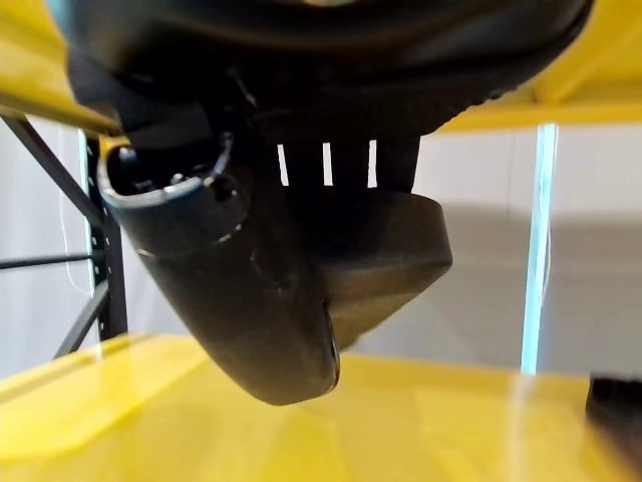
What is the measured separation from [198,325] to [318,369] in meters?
0.03

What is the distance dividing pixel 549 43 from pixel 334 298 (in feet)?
0.21

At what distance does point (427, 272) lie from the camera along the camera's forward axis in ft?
0.28

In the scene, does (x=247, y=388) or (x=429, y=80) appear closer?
(x=429, y=80)

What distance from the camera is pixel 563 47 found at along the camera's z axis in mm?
49

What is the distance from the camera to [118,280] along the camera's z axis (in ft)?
2.07

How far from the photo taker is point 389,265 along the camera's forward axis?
8.0 centimetres

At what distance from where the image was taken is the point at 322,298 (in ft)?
0.24

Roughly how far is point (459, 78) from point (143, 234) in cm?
5.9

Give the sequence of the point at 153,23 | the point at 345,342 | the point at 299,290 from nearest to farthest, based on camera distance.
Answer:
the point at 153,23 < the point at 299,290 < the point at 345,342

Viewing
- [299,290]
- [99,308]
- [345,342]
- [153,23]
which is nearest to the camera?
[153,23]

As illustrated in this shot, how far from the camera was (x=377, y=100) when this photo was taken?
0.05 metres

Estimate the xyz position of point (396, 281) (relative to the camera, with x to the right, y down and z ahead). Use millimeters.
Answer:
(21, 9, 82)

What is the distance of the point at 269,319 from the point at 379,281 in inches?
1.28

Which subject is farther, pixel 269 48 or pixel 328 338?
pixel 328 338

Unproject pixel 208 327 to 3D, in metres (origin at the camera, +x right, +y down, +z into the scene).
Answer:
(-0.023, 0.016, 0.060)

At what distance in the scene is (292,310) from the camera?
63 mm

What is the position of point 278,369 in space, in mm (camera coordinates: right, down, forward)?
(-10, 27, 69)

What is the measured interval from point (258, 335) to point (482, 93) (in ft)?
0.20

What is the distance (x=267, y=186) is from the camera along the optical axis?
0.06 meters

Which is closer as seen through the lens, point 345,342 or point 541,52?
point 541,52

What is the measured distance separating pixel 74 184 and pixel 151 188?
65.5cm

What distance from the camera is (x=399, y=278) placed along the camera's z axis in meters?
0.08
